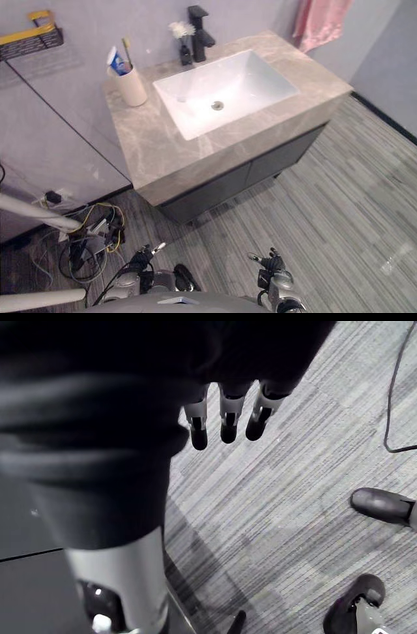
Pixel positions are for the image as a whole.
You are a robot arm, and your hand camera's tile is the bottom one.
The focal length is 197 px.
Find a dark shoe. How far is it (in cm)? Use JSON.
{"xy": [381, 505], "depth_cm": 48.0}
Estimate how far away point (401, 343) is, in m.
0.513
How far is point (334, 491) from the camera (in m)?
0.556
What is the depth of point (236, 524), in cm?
66.4
